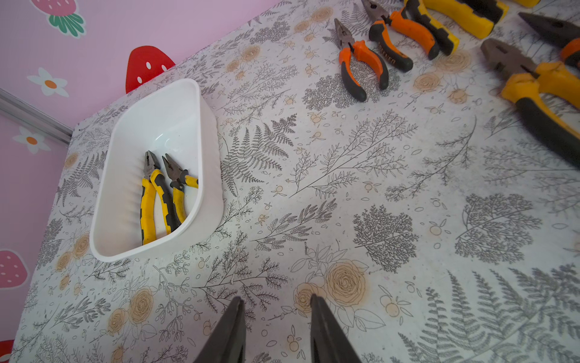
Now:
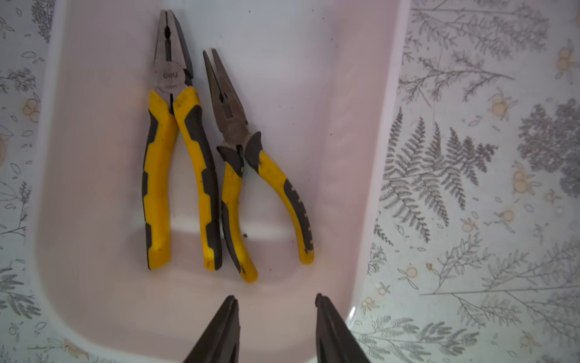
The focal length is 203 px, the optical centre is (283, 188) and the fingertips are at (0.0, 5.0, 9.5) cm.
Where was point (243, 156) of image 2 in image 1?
[180, 181]
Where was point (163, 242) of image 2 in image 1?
[149, 236]
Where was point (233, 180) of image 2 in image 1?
[177, 192]
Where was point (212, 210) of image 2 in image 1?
[168, 209]
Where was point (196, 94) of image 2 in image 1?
[159, 170]
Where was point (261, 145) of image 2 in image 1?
[188, 173]
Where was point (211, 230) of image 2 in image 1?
[169, 217]
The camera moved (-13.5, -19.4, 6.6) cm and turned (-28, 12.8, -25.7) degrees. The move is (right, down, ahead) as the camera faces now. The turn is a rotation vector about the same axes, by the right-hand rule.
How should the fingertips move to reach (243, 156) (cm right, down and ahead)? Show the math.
Same point in image 1: (180, 181)
Lens distortion: small
Corrected for the turn = (180, 181) rotated by (28, -12.8, 25.7) degrees = (127, -20)
Shift in y = -20 - 156 = -176 px
Pixels from centre = -20 - 188 = -208 px
Depth = (focal length · move down - pixels from centre · move ahead) / shift = (203 · (-19.4) - (-208) · 6.6) / (-176) = (-3938.2 - (-1372.8)) / (-176) = -2565.4 / (-176) = 14.6 cm
Right of the camera ≈ -2.8 cm
Down from the camera ≈ -2.1 cm
Offset = (right, down, depth) - fingertips = (-2.8, -2.1, 14.6) - (0.0, 5.0, 9.5) = (-2.8, -7.1, 5.1) cm
Between the fingers? no
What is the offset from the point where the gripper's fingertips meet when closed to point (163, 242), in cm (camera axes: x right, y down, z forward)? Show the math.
Same point in image 1: (149, 236)
Lens distortion: small
Corrected for the turn = (149, 236) rotated by (28, -12.8, 25.7) degrees = (69, 40)
Shift in y = 40 - 242 = -202 px
Pixels from centre = 40 - 188 = -148 px
Depth = (focal length · move down - pixels from centre · move ahead) / shift = (203 · (-19.4) - (-148) · 6.6) / (-202) = (-3938.2 - (-976.8)) / (-202) = -2961.4 / (-202) = 14.7 cm
Right of the camera ≈ -8.6 cm
Down from the camera ≈ 3.7 cm
Offset = (right, down, depth) - fingertips = (-8.6, 3.7, 14.7) - (0.0, 5.0, 9.5) = (-8.6, -1.3, 5.2) cm
Between the fingers? no
